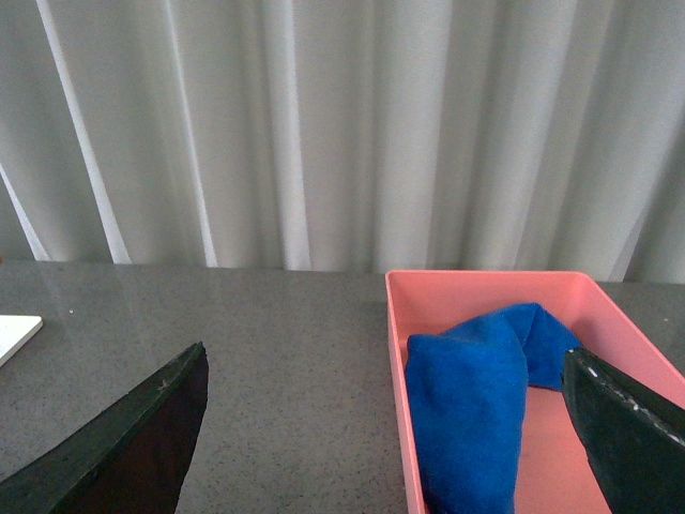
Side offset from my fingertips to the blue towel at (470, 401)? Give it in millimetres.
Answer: Should be 106 mm right.
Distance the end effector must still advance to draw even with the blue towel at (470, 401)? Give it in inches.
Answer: About 7.6 in, forward only.
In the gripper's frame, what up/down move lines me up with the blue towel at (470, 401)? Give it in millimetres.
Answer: Go 230 mm down.
